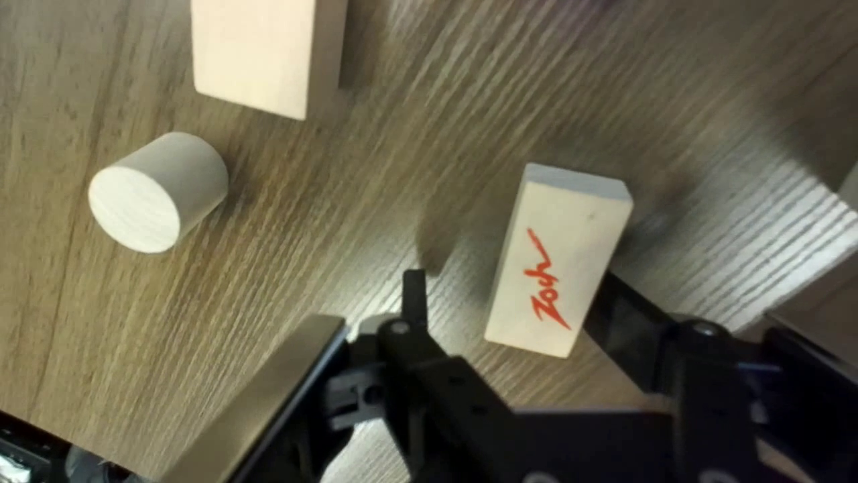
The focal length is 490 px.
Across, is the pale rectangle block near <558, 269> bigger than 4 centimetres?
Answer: No.
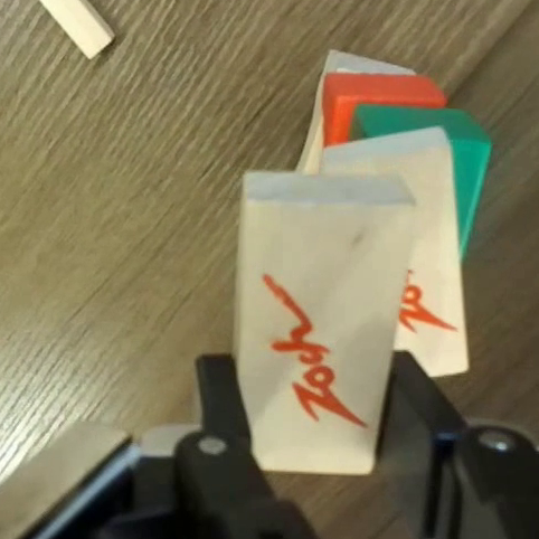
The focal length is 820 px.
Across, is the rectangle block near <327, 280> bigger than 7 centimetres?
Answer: No.
